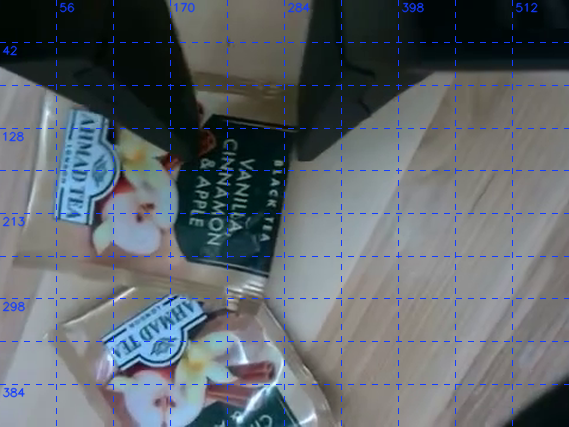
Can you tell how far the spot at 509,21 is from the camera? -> 0.035 metres
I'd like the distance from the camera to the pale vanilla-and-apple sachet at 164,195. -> 0.106 metres
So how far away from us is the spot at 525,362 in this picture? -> 0.106 metres
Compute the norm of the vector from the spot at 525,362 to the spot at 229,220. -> 0.091 metres
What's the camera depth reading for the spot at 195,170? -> 0.105 metres
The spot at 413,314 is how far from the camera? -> 0.109 metres
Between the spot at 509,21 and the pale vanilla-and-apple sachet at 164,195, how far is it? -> 0.090 metres
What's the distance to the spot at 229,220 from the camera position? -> 0.105 metres
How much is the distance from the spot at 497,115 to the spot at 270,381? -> 0.097 metres
